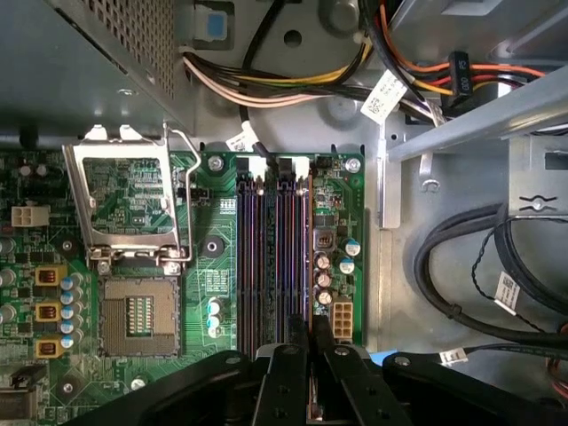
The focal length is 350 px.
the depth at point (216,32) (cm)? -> 18.9 centimeters
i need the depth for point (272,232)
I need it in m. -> 0.179 meters
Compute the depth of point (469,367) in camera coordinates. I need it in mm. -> 205 millimeters
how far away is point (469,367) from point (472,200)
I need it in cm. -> 9.9 centimeters
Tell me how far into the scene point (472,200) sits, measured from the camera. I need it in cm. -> 20.2 centimeters
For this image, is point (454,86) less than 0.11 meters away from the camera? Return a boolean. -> false
